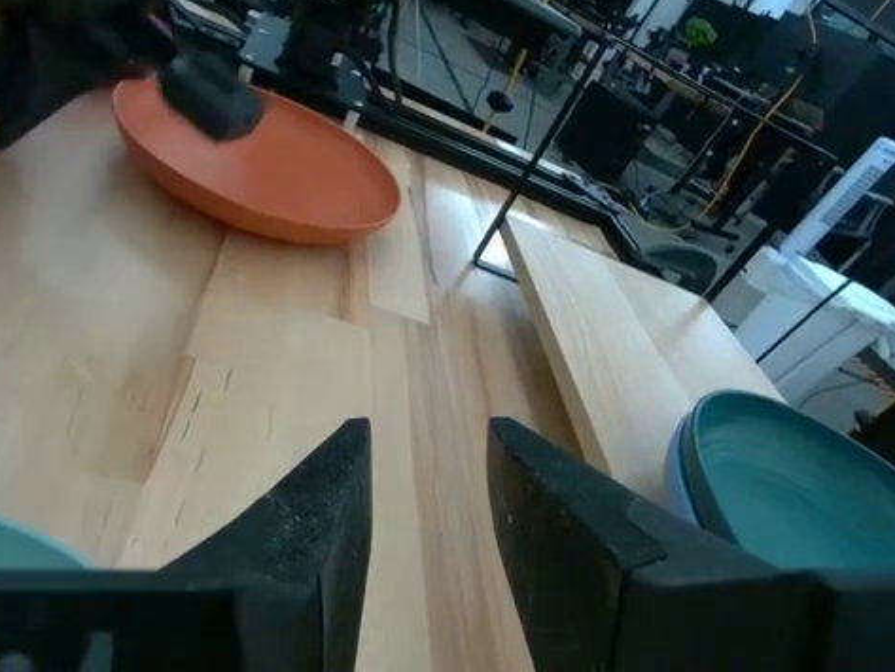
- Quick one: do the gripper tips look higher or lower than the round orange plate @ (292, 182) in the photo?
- lower
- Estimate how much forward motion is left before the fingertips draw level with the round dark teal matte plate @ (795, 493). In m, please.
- 0.157 metres
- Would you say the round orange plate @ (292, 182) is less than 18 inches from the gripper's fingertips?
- yes
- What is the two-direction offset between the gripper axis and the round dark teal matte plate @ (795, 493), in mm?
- right 194 millimetres, down 122 millimetres
